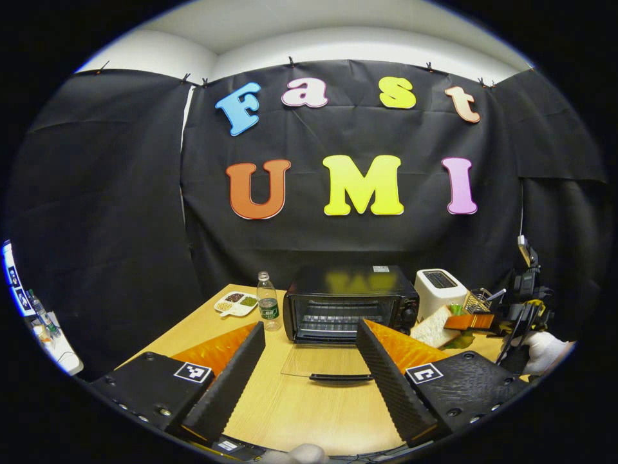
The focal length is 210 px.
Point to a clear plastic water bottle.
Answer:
[267,301]

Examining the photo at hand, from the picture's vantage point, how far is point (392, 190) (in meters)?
0.808

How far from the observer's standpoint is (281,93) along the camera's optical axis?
2.573ft

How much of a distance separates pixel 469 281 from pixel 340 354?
784mm

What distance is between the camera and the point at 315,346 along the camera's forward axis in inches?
18.73

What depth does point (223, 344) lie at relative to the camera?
0.099 m

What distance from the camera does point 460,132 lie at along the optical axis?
2.141 feet

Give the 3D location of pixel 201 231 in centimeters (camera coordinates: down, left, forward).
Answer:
(-0.5, 54.1, 93.8)

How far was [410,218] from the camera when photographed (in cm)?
78.8

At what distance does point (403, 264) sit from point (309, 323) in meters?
0.507

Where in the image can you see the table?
(291, 405)

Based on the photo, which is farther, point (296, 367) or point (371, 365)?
point (296, 367)

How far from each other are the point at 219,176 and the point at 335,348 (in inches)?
36.56

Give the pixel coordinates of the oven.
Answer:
[351, 302]

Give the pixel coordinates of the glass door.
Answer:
[324, 365]

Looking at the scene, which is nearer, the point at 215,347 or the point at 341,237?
the point at 215,347

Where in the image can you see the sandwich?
[434,326]

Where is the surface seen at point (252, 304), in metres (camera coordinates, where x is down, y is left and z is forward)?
(0.294, 0.204, 0.676)

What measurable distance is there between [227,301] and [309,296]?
0.415 m

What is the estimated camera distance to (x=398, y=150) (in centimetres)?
78.2

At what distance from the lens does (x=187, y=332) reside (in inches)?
19.38

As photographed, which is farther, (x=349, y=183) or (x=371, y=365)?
(x=349, y=183)
